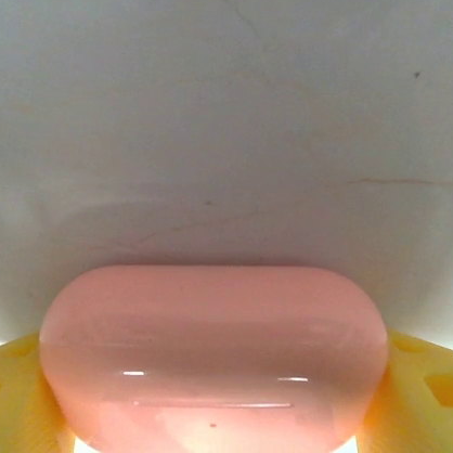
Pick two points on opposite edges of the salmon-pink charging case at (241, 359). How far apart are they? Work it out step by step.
True size: about 5.5 cm
Endpoints: (41, 359), (386, 359)
Size in the image = 386 - 41 = 345 px
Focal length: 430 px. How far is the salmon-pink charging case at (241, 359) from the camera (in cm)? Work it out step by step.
Depth = focal length * true size / size in the image = 430 * 5.5 / 345 = 6.9 cm
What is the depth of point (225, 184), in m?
0.068
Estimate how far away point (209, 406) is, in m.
0.067
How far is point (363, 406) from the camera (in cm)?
7.0
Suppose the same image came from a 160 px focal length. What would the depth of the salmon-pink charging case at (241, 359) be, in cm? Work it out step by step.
Depth = focal length * true size / size in the image = 160 * 5.5 / 345 = 2.6 cm
